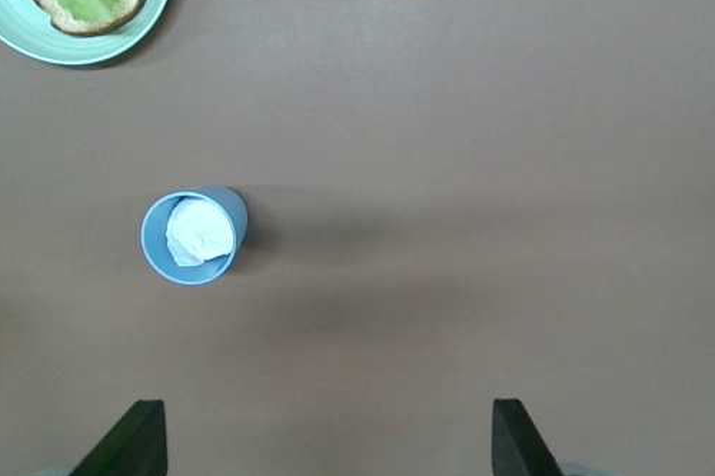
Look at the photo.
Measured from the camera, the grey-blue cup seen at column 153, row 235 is 47.3 centimetres away.
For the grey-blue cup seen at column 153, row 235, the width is 8.6 centimetres.
